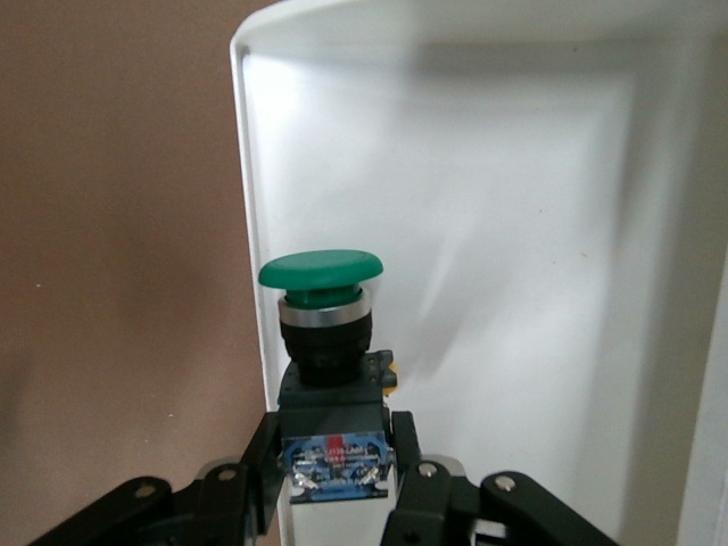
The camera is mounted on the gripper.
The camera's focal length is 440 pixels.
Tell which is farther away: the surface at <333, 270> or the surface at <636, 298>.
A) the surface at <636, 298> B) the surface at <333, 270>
A)
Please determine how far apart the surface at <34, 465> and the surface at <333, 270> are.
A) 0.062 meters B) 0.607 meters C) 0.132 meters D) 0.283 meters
D)
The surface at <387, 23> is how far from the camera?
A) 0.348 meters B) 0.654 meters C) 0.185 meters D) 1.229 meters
C)
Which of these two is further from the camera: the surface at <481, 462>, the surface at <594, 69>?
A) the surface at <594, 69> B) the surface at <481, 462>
B)
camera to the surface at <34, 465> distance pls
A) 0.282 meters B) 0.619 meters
A)
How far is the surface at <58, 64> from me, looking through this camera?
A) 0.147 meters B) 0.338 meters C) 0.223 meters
C)
